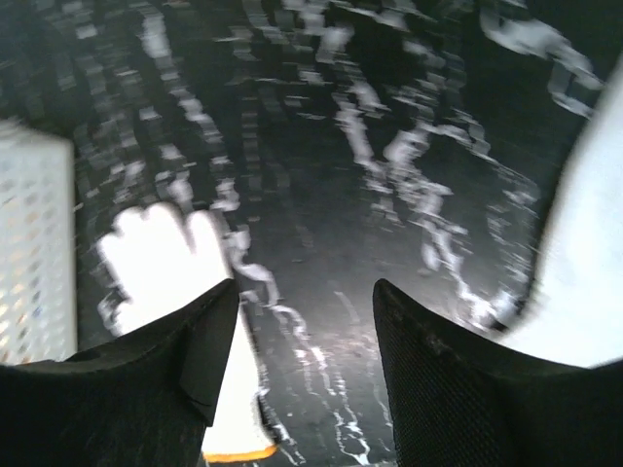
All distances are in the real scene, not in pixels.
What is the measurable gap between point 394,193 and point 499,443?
0.19 m

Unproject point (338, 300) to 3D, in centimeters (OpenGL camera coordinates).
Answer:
(1.8, -4.4, -26.9)

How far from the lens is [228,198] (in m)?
0.28

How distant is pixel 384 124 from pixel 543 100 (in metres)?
0.08

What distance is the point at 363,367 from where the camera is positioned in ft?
0.90

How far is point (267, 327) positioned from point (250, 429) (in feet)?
0.31

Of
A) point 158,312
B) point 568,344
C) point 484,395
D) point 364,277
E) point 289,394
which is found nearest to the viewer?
point 484,395

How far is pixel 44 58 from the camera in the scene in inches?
12.48

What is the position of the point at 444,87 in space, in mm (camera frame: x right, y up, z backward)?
(74, 84, -212)

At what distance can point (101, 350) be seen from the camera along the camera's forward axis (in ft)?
0.26

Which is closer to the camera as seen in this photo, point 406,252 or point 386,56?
point 386,56

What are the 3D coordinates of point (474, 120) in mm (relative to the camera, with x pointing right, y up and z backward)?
(90, 65, -210)

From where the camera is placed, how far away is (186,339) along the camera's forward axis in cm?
9.4

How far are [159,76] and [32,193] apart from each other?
0.14 metres

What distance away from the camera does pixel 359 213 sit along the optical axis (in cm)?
24.8

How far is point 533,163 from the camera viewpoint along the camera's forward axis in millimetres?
204

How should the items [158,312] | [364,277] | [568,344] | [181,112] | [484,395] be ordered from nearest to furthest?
[484,395] < [568,344] < [364,277] < [181,112] < [158,312]

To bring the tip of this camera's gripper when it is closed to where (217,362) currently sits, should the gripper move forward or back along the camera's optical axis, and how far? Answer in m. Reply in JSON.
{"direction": "back", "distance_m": 0.022}

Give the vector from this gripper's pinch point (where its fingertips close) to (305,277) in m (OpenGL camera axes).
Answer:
(-0.003, -0.009, -0.125)

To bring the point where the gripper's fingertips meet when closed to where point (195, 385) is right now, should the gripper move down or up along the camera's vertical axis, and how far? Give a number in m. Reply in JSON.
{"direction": "down", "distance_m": 0.020}

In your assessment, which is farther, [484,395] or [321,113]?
[321,113]

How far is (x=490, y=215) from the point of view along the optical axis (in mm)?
219

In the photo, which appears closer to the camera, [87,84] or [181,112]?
[181,112]

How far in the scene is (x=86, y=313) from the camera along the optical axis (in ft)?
1.24

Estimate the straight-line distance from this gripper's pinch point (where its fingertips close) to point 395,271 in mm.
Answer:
114

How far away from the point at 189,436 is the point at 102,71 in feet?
0.99

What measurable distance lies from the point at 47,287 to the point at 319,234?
0.857ft
